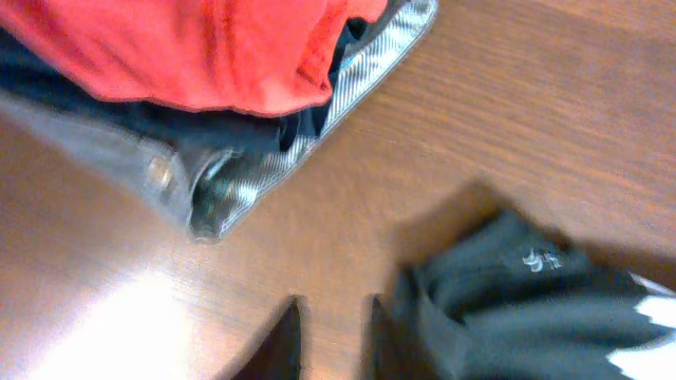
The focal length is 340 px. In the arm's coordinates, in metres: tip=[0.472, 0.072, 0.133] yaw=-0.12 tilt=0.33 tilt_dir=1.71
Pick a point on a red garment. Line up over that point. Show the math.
Red garment: at (188, 54)
Where the gripper would land: (356, 211)
Error right in the image ≈ -0.068 m
Error up in the image ≈ 0.083 m
Image right, in the arm's axes = (cos(yaw), sin(yaw)) = (cos(-0.12), sin(-0.12)) = (0.993, -0.120)
Image up, in the arm's axes = (-sin(yaw), cos(yaw)) = (0.120, 0.993)
Move = error right · image right + error up · image up = -0.068 · (0.993, -0.120) + 0.083 · (0.120, 0.993) = (-0.058, 0.091) m
Target = tip + move = (0.472, 0.072) + (-0.058, 0.091) = (0.414, 0.163) m
Distance to move = √((-0.058)² + 0.091²) = 0.108 m
Lined up to begin with (within 0.02 m)? 0.108 ≥ 0.02, so no
